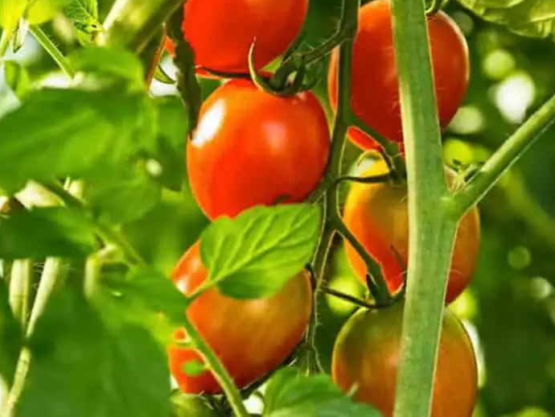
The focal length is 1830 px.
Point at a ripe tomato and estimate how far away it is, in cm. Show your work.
Location: (384, 72)
Endpoints: (330, 105), (466, 41)
Span in pixels = sqrt((466 - 330)^2 + (105 - 41)^2) = 150 px
Real span: about 5.5 cm
Depth = focal length * real span / span in pixels = 1830 * 5.5 / 150 = 67.1 cm
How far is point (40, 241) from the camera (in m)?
0.476
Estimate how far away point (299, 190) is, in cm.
66.1
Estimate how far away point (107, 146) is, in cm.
46.6
